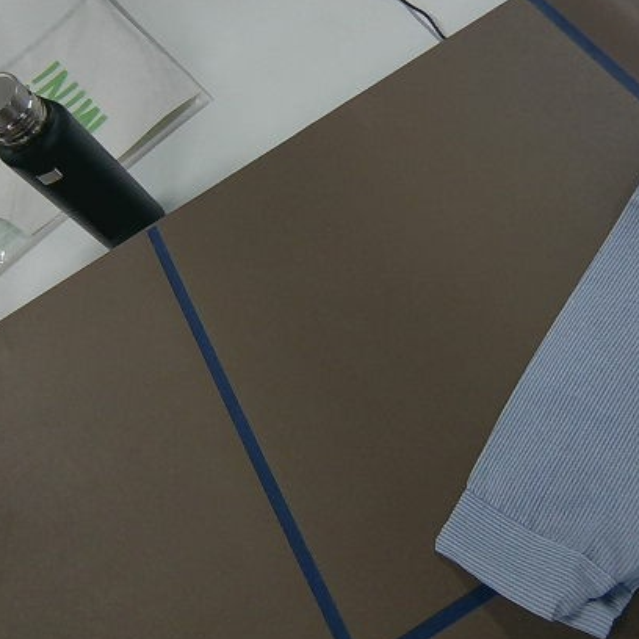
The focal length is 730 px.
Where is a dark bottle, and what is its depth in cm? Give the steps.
Pixel: (43, 141)
Edge pixels: (33, 187), (88, 131)
Size in the image = sqrt((88 - 33)**2 + (187 - 131)**2) = 78 px
Actual size ~ 7.1 cm
Depth = focal length * actual size / size in the image = 730 * 7.1 / 78 = 66.4 cm
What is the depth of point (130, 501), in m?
0.54
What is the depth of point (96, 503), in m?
0.55
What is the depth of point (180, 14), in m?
0.93
